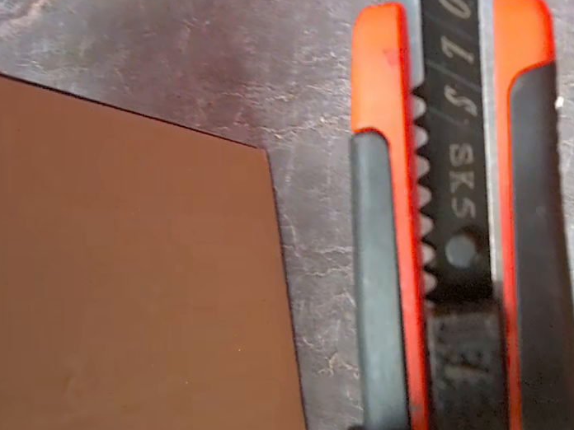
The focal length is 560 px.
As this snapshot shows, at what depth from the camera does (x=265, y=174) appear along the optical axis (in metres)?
0.314

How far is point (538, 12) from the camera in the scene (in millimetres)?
69

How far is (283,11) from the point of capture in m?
0.321

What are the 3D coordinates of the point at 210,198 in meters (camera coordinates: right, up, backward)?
(-0.030, 0.008, -0.276)

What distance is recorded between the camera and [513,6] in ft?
0.227

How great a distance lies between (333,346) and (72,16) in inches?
10.53

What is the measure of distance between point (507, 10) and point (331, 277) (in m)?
0.232

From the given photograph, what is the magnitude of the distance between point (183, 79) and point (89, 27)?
3.32 inches

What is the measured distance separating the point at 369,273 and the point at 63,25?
38.5cm

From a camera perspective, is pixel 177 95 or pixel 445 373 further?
pixel 177 95

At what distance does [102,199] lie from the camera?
228 millimetres

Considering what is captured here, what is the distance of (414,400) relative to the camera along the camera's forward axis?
0.081 metres

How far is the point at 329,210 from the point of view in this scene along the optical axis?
0.298 m

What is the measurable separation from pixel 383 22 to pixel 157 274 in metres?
0.181

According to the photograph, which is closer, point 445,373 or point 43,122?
point 445,373

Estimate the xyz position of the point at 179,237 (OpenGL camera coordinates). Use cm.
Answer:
(-3.9, -0.7, -25.5)

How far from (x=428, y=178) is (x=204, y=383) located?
0.191 metres

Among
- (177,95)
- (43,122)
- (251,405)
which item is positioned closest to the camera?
(43,122)

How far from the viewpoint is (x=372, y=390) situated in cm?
8.4

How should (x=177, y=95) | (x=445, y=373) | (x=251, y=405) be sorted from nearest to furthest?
(x=445, y=373) → (x=251, y=405) → (x=177, y=95)

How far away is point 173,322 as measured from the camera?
24.4 centimetres

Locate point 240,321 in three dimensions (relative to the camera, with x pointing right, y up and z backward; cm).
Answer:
(-1.7, -4.3, -27.5)
